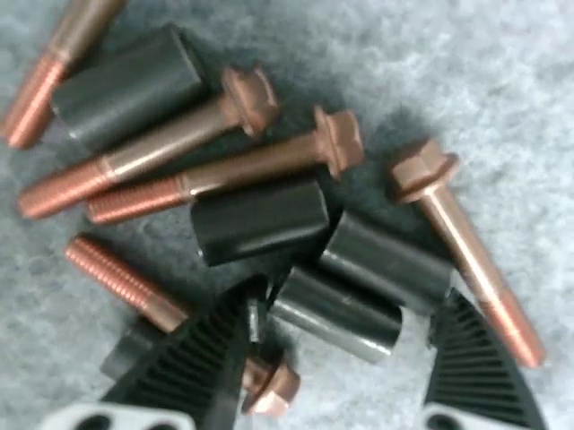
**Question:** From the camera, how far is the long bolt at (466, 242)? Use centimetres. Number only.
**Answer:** 10.5

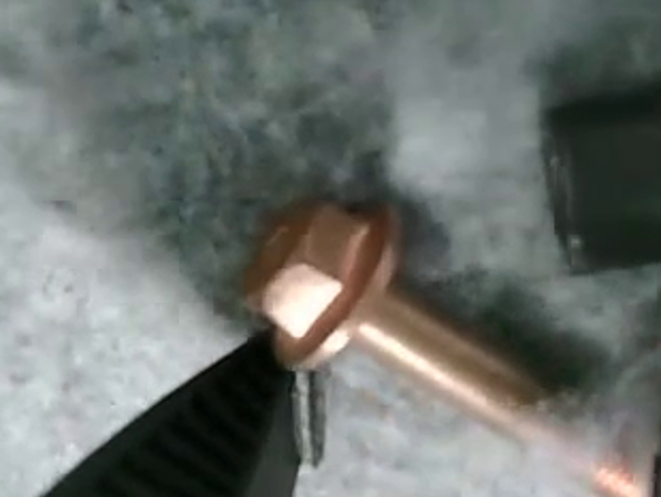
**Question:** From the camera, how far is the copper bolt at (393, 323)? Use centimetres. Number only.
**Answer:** 11.0

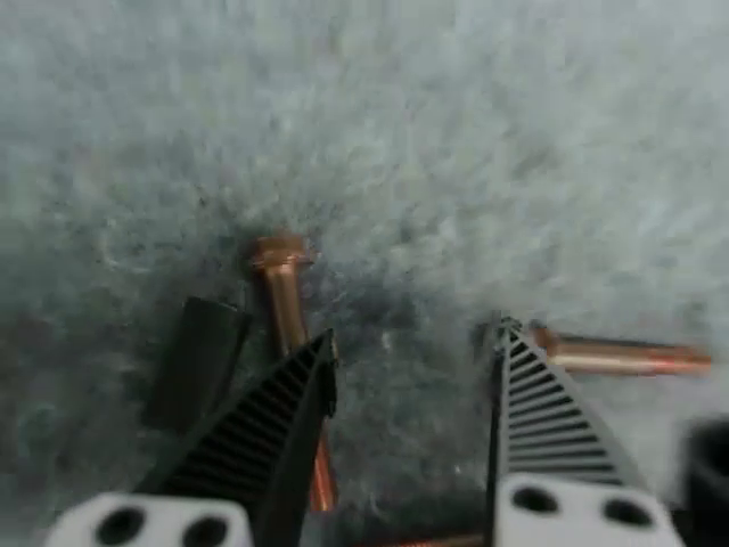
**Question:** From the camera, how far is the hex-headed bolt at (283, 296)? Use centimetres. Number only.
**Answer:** 13.9

